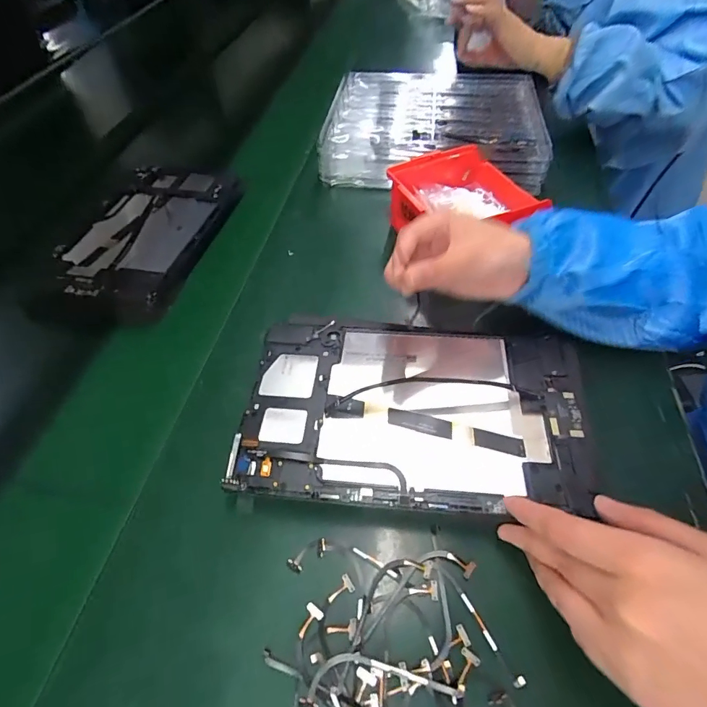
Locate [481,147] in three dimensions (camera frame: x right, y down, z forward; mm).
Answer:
(148, -239, 489)

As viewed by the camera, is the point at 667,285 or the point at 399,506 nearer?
the point at 399,506

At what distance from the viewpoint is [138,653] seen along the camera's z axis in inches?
10.41

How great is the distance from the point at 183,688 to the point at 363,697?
109 mm

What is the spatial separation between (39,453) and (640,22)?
789mm

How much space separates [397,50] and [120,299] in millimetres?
822

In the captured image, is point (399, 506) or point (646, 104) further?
point (646, 104)

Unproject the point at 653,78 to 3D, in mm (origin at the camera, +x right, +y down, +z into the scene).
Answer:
(348, -319, 491)

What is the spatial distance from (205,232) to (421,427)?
0.337 metres

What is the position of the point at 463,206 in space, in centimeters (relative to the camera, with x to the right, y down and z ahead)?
(12.0, -16.1, 46.2)

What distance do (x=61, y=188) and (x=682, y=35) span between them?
982 mm

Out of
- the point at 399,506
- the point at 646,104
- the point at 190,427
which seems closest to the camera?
the point at 399,506

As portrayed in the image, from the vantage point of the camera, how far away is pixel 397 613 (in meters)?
0.256

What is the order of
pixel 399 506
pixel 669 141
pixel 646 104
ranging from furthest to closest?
1. pixel 669 141
2. pixel 646 104
3. pixel 399 506

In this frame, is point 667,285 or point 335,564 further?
point 667,285

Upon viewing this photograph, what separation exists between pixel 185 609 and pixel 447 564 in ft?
0.575

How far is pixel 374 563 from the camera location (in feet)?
0.896

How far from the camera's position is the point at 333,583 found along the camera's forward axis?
0.268 meters

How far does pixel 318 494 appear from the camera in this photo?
0.279 metres

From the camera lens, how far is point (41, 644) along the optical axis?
10.32 inches

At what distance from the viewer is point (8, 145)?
0.767 meters

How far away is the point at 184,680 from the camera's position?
0.837 feet

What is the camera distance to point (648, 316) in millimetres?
330
